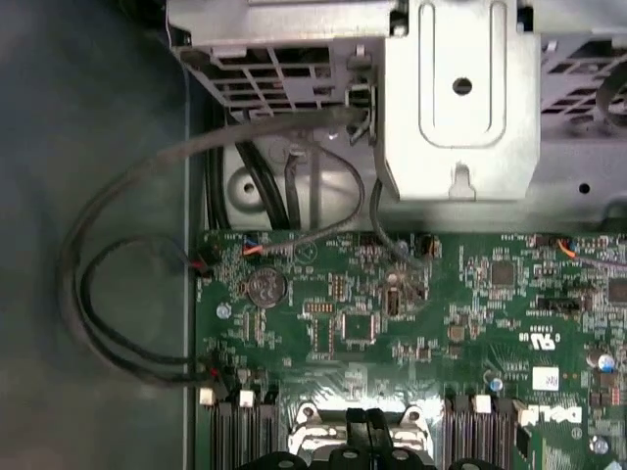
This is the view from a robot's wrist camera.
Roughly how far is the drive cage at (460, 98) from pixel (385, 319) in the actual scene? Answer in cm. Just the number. 12.0
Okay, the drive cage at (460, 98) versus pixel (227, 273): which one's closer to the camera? drive cage at (460, 98)
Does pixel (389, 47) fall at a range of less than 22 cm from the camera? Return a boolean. True
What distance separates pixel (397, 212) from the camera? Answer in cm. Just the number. 21.7
